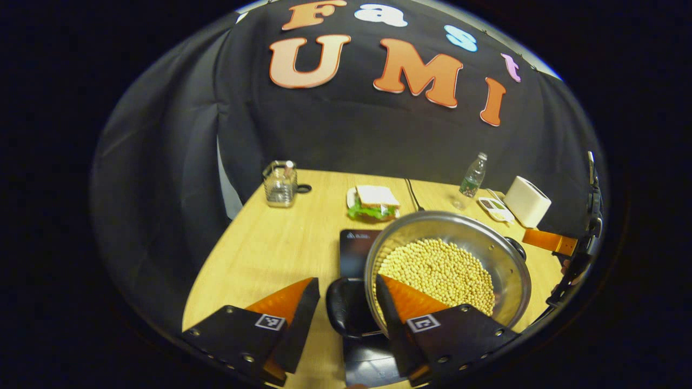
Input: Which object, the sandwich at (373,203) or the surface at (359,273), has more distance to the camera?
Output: the sandwich at (373,203)
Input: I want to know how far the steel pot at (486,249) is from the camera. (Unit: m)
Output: ~0.222m
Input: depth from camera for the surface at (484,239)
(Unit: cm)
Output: ~22.7cm
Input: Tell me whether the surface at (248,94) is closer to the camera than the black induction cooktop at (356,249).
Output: no
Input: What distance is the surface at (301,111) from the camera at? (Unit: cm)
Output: ~60.2cm
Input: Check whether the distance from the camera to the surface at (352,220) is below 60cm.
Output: yes
